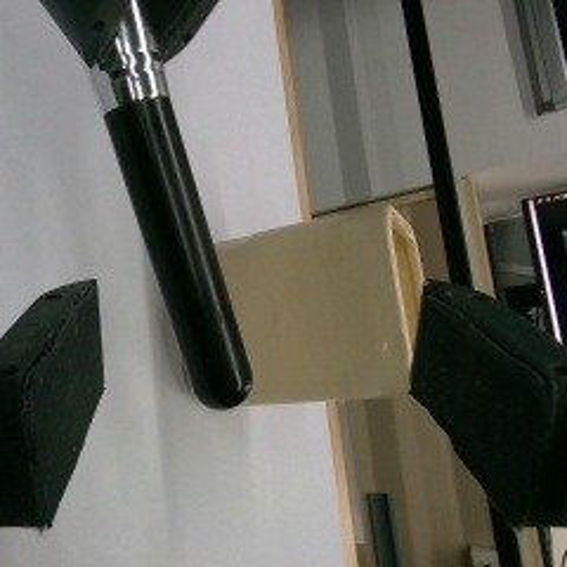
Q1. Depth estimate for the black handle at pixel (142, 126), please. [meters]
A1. The camera is 0.118 meters from the black handle at pixel (142, 126).

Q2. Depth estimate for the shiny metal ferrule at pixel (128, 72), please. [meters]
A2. The camera is 0.116 meters from the shiny metal ferrule at pixel (128, 72).

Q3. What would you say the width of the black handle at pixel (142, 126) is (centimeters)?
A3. Around 1.5 centimeters across.

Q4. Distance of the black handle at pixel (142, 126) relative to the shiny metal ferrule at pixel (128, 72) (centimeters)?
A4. It comes to 1.2 centimeters.

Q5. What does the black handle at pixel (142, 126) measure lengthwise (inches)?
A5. around 3.0 inches

